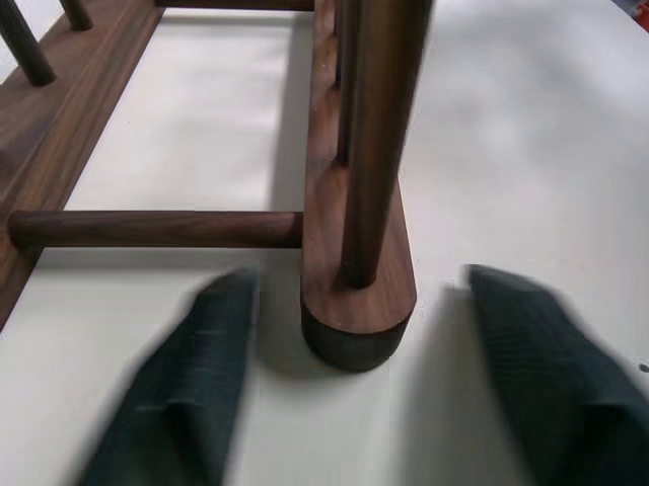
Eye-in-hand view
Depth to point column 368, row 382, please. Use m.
0.091
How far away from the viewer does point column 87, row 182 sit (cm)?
13.0
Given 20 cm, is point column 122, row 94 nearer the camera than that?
yep
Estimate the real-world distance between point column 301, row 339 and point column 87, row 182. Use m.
0.090
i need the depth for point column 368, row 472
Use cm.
8.0
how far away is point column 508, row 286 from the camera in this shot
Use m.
0.091
